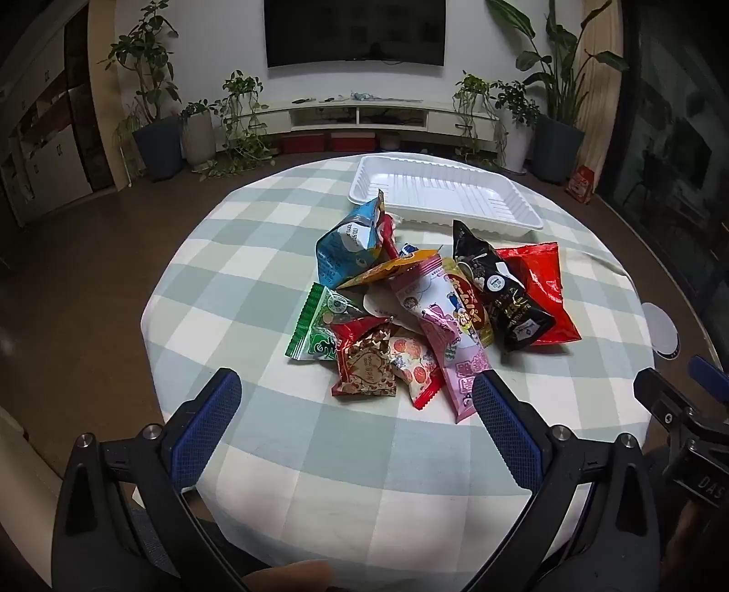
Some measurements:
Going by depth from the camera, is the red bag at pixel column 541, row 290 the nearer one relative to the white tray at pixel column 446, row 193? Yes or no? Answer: yes
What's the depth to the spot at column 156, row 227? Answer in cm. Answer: 129.3 cm
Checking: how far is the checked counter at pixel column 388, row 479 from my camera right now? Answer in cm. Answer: 15.3 cm
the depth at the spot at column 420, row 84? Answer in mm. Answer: 1702 mm
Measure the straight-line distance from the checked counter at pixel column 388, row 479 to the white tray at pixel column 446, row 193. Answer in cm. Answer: 41.2 cm
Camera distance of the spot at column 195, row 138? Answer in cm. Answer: 162.7 cm
